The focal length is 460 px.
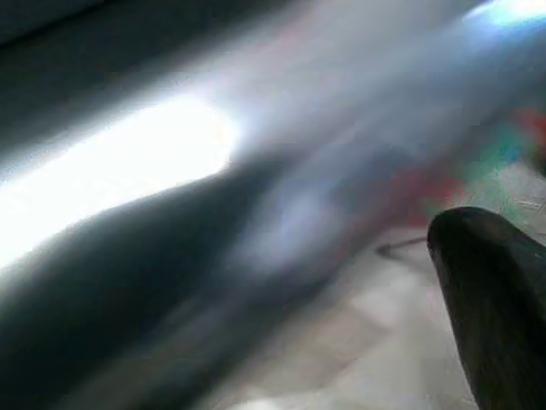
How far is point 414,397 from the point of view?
803 millimetres

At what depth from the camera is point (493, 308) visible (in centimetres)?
7.0

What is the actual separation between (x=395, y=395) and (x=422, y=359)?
88 millimetres

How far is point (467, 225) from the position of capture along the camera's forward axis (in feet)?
0.272

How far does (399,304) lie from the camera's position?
908 mm

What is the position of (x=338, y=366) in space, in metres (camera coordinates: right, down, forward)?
(0.121, 0.298, 0.834)

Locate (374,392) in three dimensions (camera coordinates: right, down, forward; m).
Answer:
(0.182, 0.336, 0.807)

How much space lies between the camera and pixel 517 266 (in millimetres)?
67

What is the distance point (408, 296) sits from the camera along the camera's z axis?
0.919m

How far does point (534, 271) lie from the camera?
6.5 centimetres

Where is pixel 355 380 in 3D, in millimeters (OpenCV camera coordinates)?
(150, 318, 820)

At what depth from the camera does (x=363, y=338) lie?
864mm

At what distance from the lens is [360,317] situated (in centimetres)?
89.2
